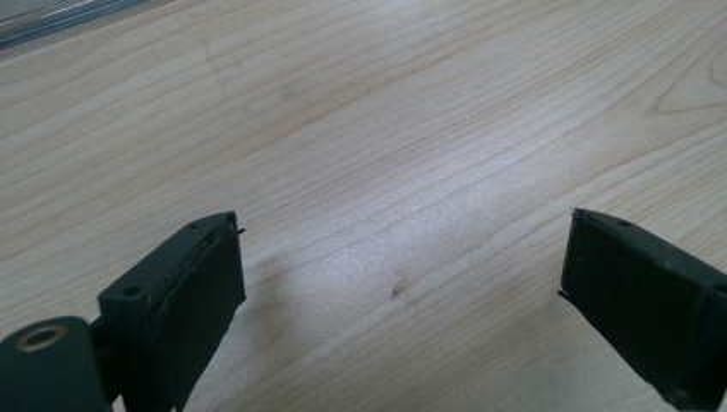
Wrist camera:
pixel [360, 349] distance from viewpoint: 10.6 centimetres
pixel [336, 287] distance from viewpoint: 11.3 centimetres
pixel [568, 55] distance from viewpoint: 14.4 centimetres
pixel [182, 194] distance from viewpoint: 12.4 centimetres
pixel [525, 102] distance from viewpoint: 13.6 centimetres
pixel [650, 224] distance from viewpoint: 11.9 centimetres
